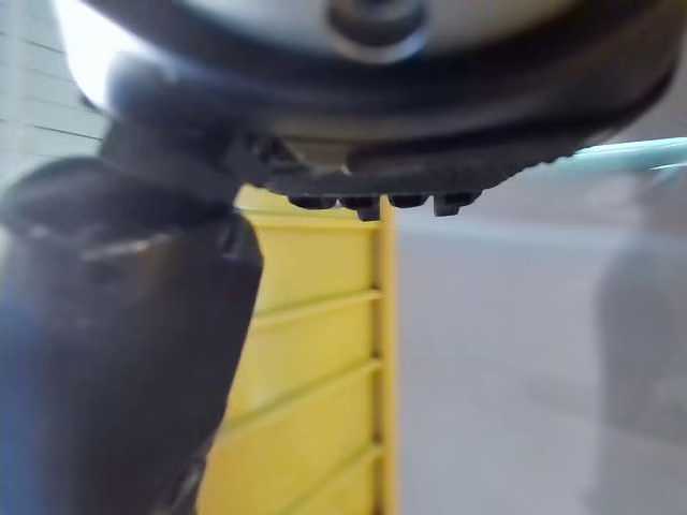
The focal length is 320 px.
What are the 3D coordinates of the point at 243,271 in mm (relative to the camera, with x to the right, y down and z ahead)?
(-20, 2, 62)

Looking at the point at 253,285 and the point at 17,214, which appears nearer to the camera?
the point at 17,214

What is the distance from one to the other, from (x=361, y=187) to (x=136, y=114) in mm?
47

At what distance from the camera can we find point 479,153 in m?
0.064

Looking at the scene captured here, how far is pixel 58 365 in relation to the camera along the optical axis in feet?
0.143

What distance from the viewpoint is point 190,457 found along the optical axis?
61 millimetres

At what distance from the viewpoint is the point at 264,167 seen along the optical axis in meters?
0.063

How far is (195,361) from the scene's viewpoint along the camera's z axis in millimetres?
56

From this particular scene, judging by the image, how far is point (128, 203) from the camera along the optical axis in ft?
0.158

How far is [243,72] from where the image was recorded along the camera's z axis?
0.044m

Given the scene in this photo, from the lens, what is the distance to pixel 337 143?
6.0 centimetres

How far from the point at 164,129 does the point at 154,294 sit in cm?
2.6

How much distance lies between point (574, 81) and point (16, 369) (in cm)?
9.0

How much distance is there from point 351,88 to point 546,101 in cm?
3.1

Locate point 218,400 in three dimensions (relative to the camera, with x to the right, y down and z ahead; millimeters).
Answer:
(-25, 26, 63)

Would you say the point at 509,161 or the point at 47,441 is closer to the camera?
the point at 47,441

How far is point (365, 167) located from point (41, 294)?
2.25 inches

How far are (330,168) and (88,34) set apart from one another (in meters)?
0.042

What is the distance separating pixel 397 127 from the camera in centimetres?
5.6

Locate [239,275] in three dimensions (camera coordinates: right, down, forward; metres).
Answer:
(-0.021, 0.002, 0.061)
